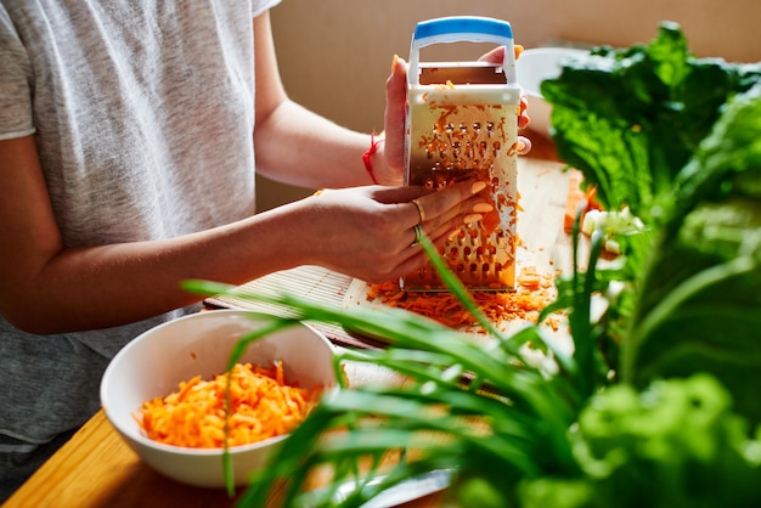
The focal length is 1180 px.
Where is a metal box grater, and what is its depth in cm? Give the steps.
Pixel: (467, 146)
Opposite edges: (457, 17), (479, 289)
Apparent size = sqrt((479 - 457)^2 + (289 - 17)^2) = 273 px
True size ≈ 23.4 cm
Distance = focal length * true size / apparent size = 1180 * 23.4 / 273 = 101.1 cm
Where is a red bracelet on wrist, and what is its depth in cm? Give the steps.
Pixel: (370, 154)
Opposite edges: (372, 181), (373, 133)
Apparent size = sqrt((373 - 372)^2 + (181 - 133)^2) = 48 px
True size ≈ 5.0 cm
Distance = focal length * true size / apparent size = 1180 * 5.0 / 48 = 122.9 cm
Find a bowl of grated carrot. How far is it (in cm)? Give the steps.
Pixel: (201, 400)
Opposite edges: (106, 415), (332, 366)
Apparent size = sqrt((332 - 106)^2 + (415 - 366)^2) = 231 px
True size ≈ 16.7 cm
Distance = focal length * true size / apparent size = 1180 * 16.7 / 231 = 85.3 cm
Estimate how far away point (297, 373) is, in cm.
89.5
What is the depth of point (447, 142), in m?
0.993
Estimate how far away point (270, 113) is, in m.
1.331
